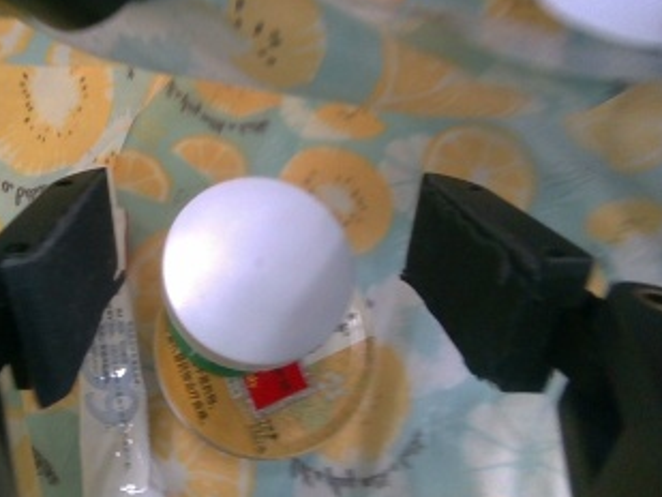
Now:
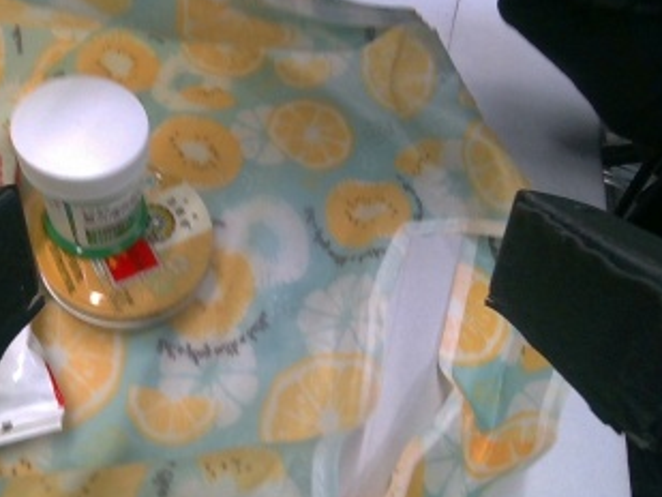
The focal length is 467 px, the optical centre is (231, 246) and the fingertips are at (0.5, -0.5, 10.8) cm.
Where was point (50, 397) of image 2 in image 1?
out of view
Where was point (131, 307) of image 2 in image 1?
[275, 444]
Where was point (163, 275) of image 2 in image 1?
[314, 401]
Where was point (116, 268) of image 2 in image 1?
[258, 391]
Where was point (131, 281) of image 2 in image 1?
[276, 409]
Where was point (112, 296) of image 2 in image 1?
[252, 429]
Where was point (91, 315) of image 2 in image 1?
[225, 452]
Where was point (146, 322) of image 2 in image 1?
[288, 456]
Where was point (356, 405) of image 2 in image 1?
out of view
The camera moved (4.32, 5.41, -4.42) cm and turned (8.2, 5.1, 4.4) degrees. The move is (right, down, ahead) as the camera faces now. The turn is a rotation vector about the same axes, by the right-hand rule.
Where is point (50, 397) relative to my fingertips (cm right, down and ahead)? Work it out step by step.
In image 1: out of view, so can't triangulate
Estimated depth ≈ 16.3 cm
Right of the camera = (x - centre x) · depth / focal length = (50 - 231) · 16.3 / 467 = -6.3 cm
Down from the camera = (y - centre y) · depth / focal length = (397 - 246) · 16.3 / 467 = 5.3 cm
Offset = (right, down, depth) - fingertips = (-6.3, 5.3, 16.3) - (0.5, -0.5, 10.8) = (-6.8, 5.8, 5.5) cm
Between the fingers? no
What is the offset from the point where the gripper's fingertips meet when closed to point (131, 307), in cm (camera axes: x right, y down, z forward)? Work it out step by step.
In image 1: (275, 444)
Lens distortion: small
With the camera's turn undone = (275, 444) rotated by (-8.2, -5.1, -4.4) degrees = (254, 524)
Disparity in y = 524 - 307 = 217 px
Pixels from centre = 524 - 246 = 278 px
Depth = (focal length · move down - pixels from centre · move ahead) / disparity = (467 · 5.41 - 278 · (-4.42)) / 217 = (2526.47 - (-1228.76)) / 217 = 3755.23 / 217 = 17.3 cm
Right of the camera = (x - centre x) · depth / focal length = (131 - 231) · 17.3 / 467 = -3.7 cm
Down from the camera = (y - centre y) · depth / focal length = (307 - 246) · 17.3 / 467 = 2.3 cm
Offset = (right, down, depth) - fingertips = (-3.7, 2.3, 17.3) - (0.5, -0.5, 10.8) = (-4.2, 2.8, 6.5) cm
Between the fingers? no
